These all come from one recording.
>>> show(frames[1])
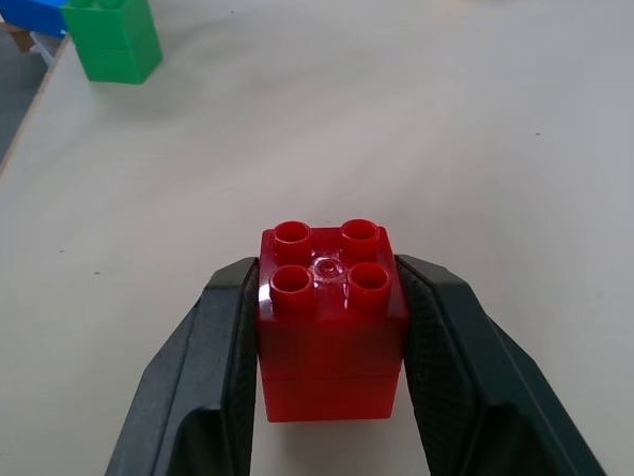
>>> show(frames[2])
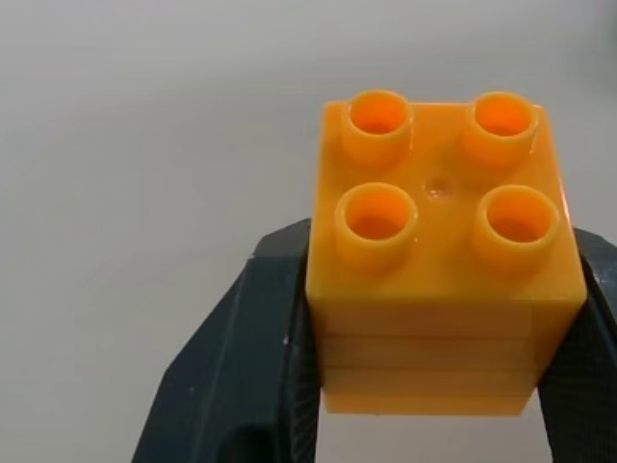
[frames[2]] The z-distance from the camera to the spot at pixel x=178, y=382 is 7 cm.
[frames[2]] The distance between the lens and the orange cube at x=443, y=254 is 7 cm.
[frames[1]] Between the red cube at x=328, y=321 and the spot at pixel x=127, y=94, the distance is 20 cm.
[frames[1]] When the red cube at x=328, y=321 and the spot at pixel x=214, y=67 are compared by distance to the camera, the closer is the red cube at x=328, y=321.
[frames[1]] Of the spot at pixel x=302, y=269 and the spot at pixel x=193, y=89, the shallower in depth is the spot at pixel x=302, y=269.
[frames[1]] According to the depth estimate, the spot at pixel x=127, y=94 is 22 cm from the camera.
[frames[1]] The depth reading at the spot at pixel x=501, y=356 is 6 cm.
